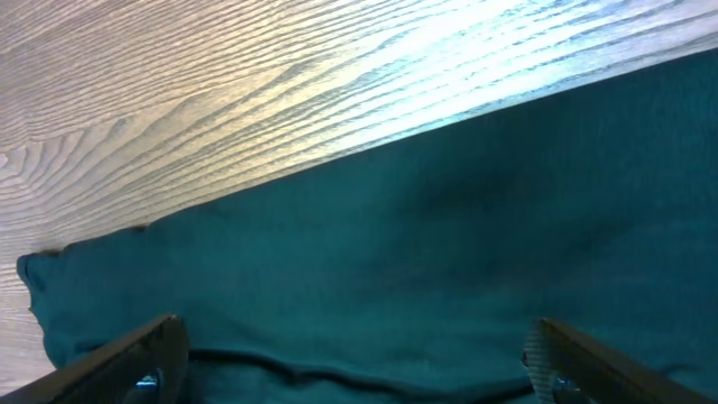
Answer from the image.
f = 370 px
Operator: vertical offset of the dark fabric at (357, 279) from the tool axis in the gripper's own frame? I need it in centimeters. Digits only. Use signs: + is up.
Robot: -9.5
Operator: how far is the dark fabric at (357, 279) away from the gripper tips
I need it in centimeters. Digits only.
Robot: 17.7
